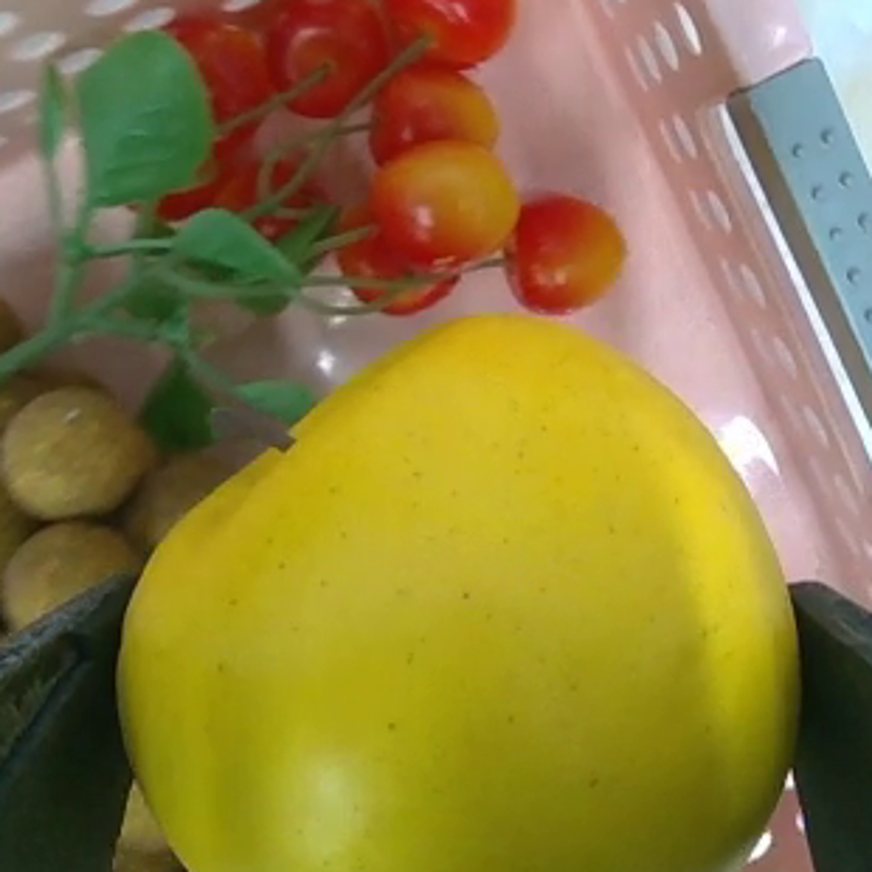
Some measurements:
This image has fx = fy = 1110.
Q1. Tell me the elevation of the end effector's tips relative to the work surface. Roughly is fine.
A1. roughly 4 in

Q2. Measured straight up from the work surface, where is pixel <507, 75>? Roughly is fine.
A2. roughly 0 in

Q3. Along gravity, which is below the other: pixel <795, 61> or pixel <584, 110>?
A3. pixel <584, 110>

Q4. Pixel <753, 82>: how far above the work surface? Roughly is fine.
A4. roughly 3 in

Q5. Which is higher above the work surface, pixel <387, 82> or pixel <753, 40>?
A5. pixel <753, 40>

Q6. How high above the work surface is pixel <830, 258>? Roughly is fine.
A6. roughly 3 in

